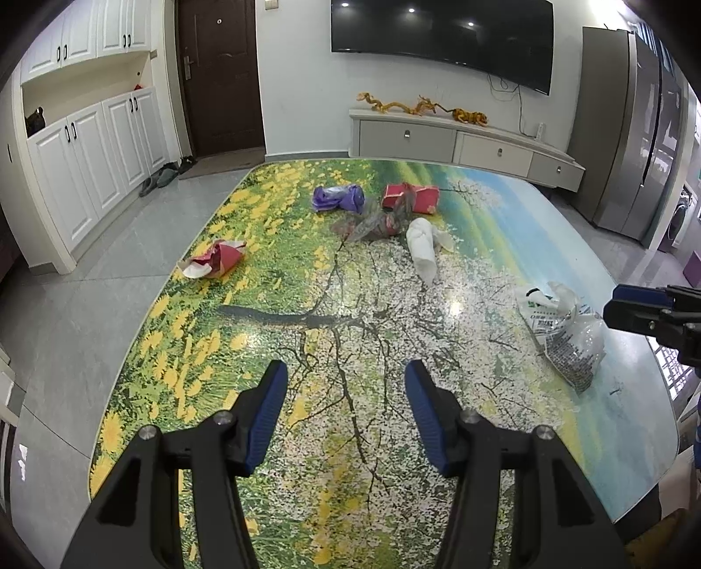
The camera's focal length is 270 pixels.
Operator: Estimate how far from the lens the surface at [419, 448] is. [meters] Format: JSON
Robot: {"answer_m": 0.14}
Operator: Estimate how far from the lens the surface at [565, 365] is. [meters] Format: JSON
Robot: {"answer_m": 0.15}
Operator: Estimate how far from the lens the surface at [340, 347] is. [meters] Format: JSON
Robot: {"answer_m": 0.19}
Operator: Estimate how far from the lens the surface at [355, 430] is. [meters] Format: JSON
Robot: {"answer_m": 0.15}
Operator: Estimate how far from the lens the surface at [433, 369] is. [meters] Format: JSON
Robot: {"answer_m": 0.18}
